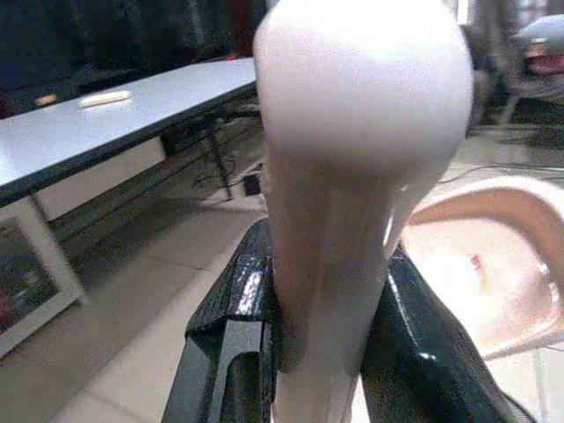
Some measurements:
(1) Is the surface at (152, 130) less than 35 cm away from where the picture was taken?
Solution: no
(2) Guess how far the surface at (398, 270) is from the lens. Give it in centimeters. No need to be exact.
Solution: 7 cm
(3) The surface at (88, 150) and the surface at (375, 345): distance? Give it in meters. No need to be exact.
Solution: 0.59 m
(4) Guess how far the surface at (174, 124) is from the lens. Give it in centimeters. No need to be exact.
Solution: 69 cm
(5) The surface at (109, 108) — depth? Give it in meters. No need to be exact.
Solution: 0.85 m
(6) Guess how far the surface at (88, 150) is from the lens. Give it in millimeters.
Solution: 553 mm
